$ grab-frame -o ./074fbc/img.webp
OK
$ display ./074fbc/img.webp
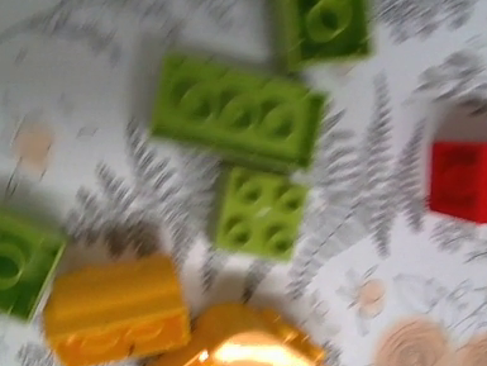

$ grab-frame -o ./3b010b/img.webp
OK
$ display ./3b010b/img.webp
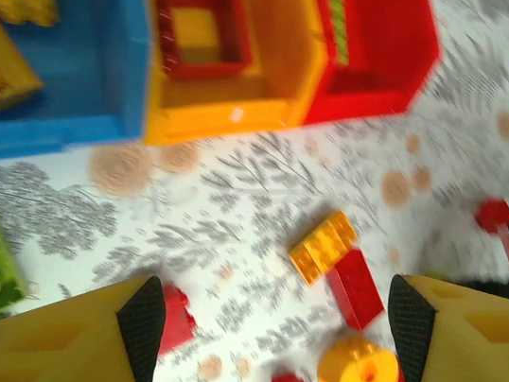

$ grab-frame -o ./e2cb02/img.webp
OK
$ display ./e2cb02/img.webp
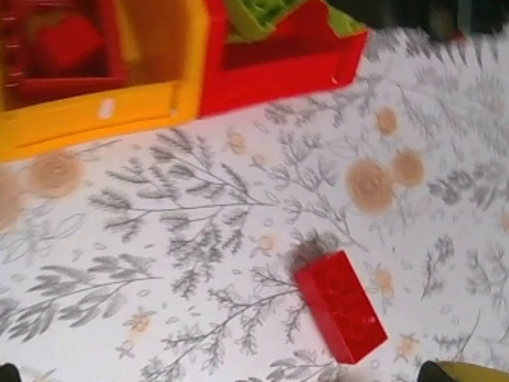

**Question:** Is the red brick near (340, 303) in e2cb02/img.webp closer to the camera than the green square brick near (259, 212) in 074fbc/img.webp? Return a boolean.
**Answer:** False

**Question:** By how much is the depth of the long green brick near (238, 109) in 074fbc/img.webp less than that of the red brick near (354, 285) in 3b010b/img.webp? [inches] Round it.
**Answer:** 5 inches

